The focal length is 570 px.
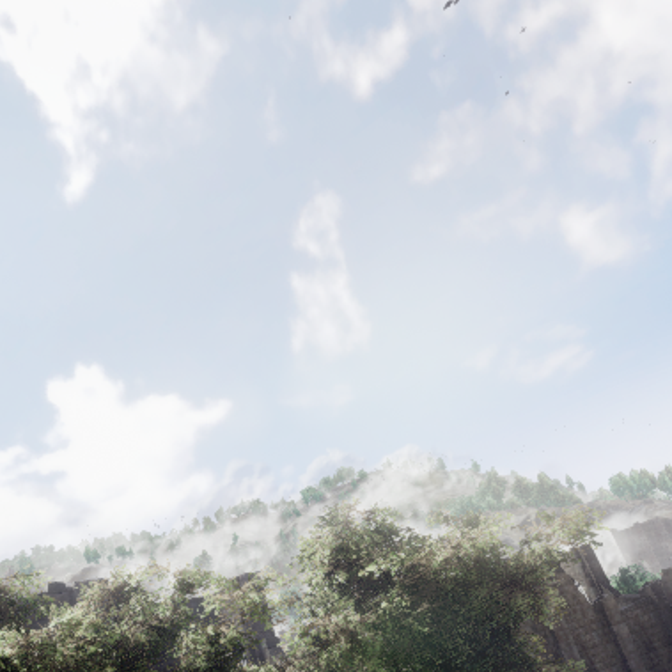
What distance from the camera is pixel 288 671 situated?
17.1 m

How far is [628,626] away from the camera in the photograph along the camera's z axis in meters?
41.4

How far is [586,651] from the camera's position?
128ft

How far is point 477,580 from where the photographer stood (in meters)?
17.2

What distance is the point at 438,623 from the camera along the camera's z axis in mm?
17107

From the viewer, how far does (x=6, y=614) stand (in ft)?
42.3

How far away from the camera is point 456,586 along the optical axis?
16241 mm
